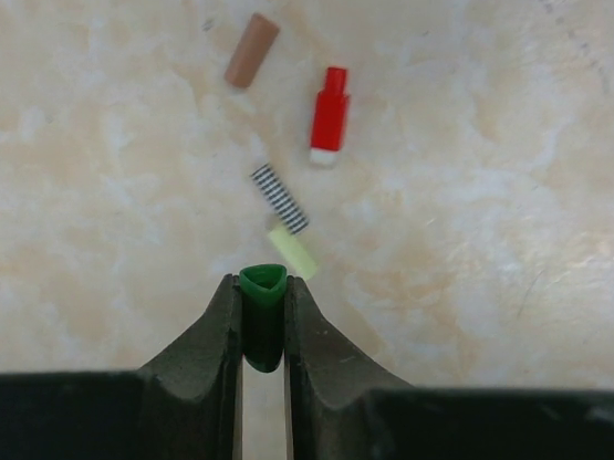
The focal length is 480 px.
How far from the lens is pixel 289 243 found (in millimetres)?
230

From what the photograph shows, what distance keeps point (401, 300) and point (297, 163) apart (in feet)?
0.270

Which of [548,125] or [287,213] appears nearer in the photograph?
[548,125]

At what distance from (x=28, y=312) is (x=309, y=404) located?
30.9 centimetres

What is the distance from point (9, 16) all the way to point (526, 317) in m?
0.295

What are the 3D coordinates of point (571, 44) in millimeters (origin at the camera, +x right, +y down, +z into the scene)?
(95, -67, 179)

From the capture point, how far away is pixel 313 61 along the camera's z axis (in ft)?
0.670

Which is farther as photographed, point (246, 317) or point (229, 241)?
point (229, 241)

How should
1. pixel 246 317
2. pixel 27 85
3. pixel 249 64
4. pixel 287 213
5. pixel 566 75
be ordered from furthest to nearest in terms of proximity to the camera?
pixel 27 85 > pixel 287 213 > pixel 249 64 > pixel 566 75 > pixel 246 317

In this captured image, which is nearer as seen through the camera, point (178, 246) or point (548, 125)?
point (548, 125)

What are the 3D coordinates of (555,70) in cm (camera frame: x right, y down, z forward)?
(9.1, -5.9, 18.3)

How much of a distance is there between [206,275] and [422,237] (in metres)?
0.116

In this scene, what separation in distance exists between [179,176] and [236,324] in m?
0.156

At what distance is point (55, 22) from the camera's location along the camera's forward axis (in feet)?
0.752

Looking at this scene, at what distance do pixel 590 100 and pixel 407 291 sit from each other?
0.107 m

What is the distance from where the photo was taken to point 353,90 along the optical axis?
0.204 m

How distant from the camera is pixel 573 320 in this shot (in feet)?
0.707

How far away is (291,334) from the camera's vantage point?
10.8 centimetres

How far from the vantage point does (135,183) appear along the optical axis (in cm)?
25.1

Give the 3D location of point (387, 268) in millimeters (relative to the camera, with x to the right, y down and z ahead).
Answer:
(37, 18, 230)

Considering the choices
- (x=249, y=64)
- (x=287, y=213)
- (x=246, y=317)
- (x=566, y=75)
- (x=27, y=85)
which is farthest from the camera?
(x=27, y=85)

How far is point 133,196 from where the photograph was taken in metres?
0.255

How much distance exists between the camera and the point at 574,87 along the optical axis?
0.184 meters
